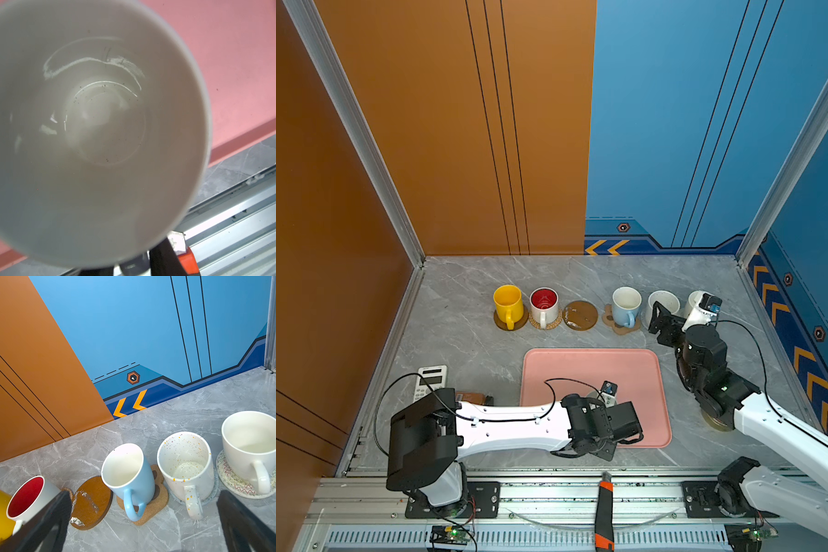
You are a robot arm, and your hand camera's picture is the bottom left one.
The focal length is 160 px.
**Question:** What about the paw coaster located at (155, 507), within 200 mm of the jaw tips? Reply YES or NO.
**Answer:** NO.

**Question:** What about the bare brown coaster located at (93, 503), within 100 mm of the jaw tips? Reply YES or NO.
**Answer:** NO.

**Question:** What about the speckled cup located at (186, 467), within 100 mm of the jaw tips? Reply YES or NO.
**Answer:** NO.

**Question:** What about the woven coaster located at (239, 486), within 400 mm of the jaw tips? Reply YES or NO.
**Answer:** YES.

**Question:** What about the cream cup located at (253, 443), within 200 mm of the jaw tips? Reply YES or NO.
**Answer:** NO.

